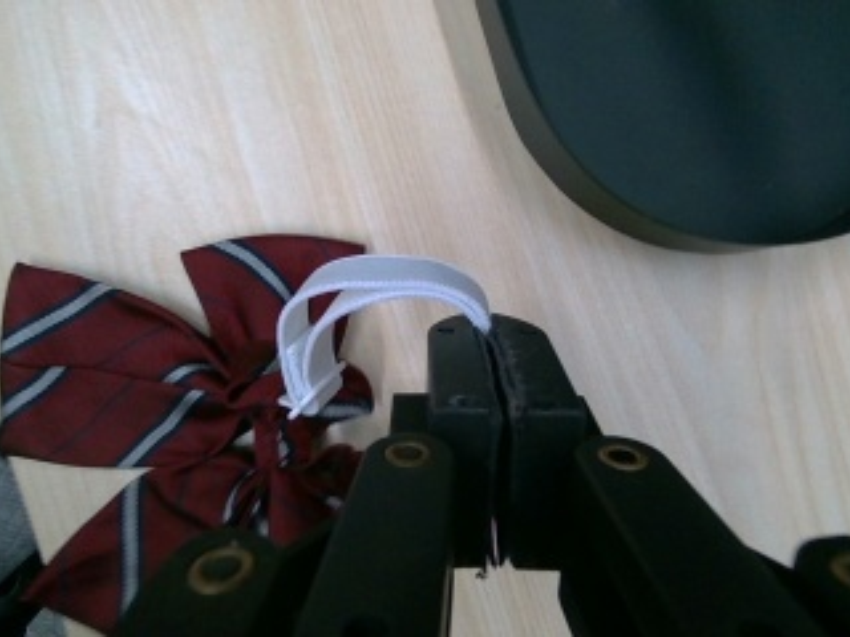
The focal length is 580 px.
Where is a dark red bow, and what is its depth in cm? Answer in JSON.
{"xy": [134, 391], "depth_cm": 18.9}
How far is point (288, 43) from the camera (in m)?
0.193
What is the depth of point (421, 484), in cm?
6.5
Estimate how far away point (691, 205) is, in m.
0.193
